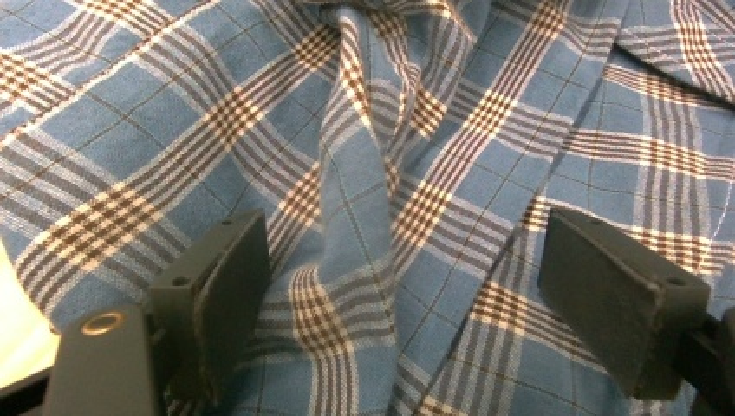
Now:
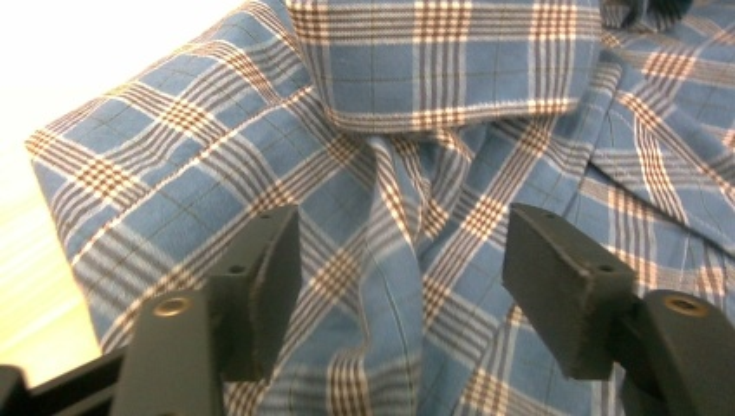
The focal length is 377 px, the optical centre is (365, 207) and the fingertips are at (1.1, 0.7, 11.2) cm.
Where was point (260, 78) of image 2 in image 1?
out of view
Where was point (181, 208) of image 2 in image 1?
[119, 115]
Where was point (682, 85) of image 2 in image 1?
out of view
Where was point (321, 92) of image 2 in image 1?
out of view
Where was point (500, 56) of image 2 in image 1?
out of view
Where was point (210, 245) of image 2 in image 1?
[159, 162]
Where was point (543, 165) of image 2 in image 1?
[560, 47]
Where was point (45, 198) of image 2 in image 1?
out of view
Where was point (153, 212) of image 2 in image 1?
[82, 118]
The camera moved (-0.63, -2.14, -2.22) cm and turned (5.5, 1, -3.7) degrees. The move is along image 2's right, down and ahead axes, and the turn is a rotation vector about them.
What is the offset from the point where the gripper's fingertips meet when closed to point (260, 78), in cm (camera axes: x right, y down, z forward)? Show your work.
Match in image 1: out of view, so can't triangulate
Depth by eye ≈ 15.7 cm
Right of the camera = (x - centre x) · depth / focal length = (260 - 365) · 15.7 / 377 = -4.4 cm
Down from the camera = (y - centre y) · depth / focal length = (78 - 207) · 15.7 / 377 = -5.4 cm
From the fingertips = (right, down, depth) - fingertips = (-4.4, -5.4, 15.7) - (1.1, 0.7, 11.2) = (-5.5, -6.1, 4.5) cm
Would closing now pinch that exact spot? no
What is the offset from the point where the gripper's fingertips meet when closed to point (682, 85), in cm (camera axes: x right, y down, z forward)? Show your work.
Match in image 1: out of view, so can't triangulate
Depth by eye ≈ 19.2 cm
Right of the camera ≈ 16.3 cm
Down from the camera ≈ -6.3 cm
From the fingertips = (right, down, depth) - fingertips = (16.3, -6.3, 19.2) - (1.1, 0.7, 11.2) = (15.2, -7.0, 8.0) cm
Would closing now pinch that exact spot? no
